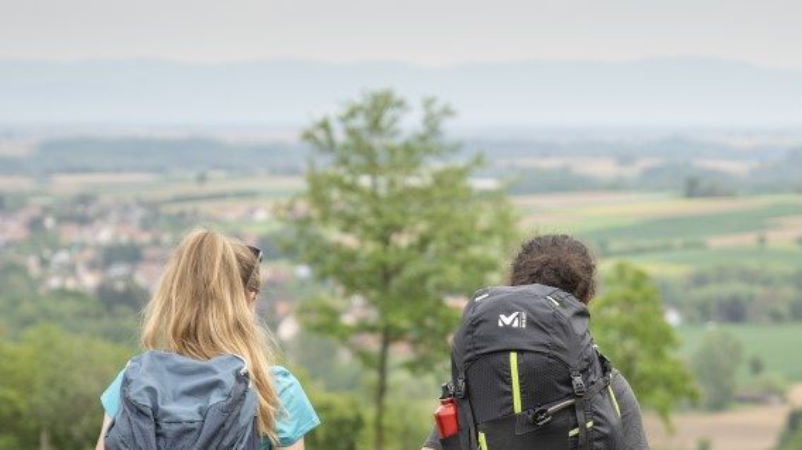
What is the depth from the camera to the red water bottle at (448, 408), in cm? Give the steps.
Edge pixels: (444, 384), (448, 439)
Physical size across the view ~ 15.8 cm
Apparent size = sqrt((448 - 444)**2 + (439 - 384)**2) = 55 px
Focal length ~ 1420 px
Depth = focal length * physical size / apparent size = 1420 * 15.8 / 55 = 407.9 cm
